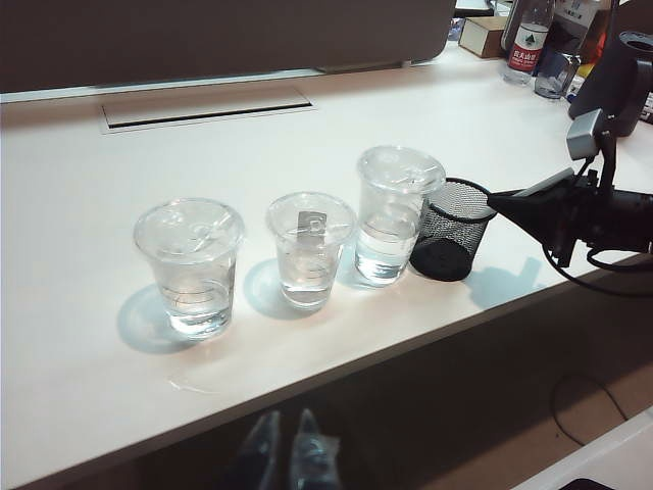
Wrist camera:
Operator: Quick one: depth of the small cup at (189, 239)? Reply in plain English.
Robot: The distance from the camera to the small cup at (189, 239) is 41.6 centimeters.
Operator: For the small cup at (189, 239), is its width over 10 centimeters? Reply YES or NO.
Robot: NO
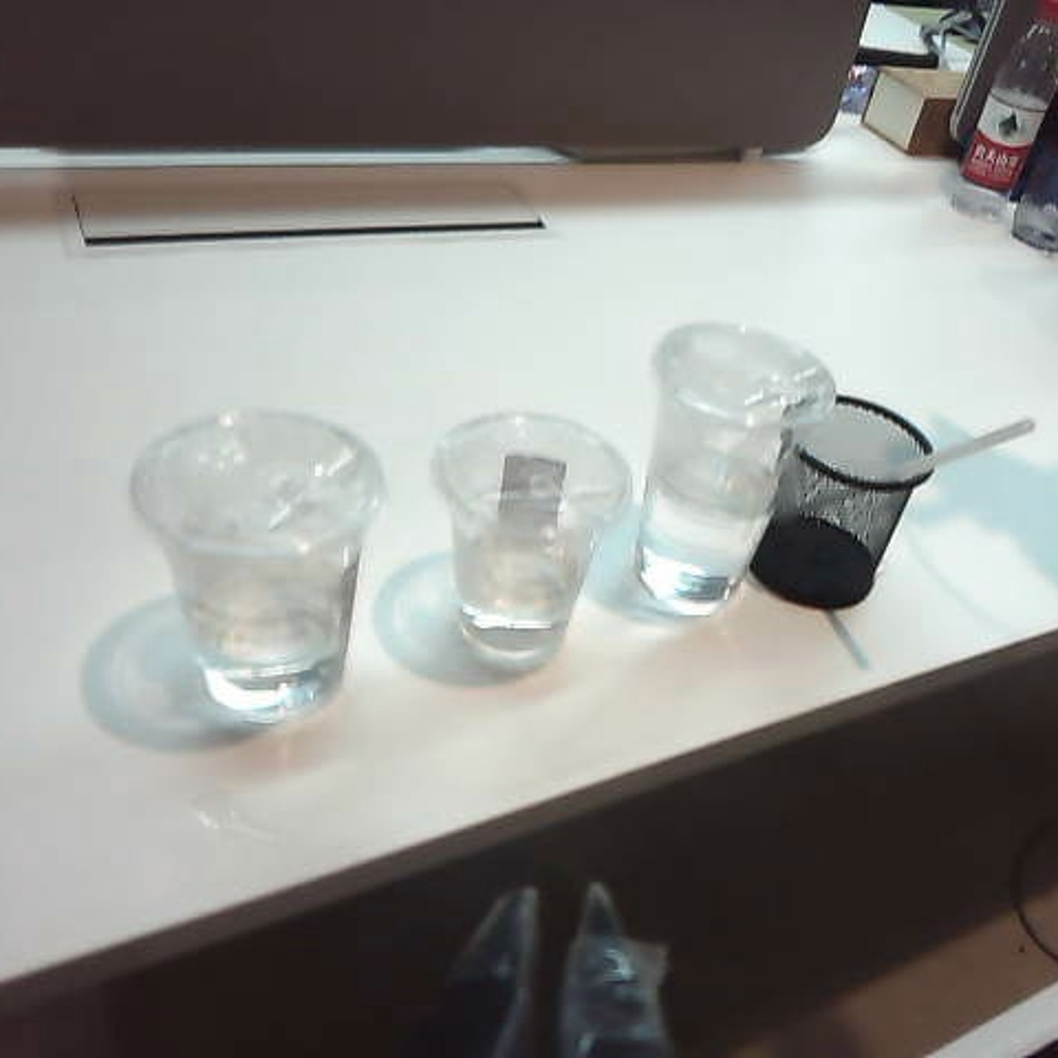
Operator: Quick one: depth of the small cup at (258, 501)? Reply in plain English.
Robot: The distance from the camera to the small cup at (258, 501) is 40.3 centimeters.
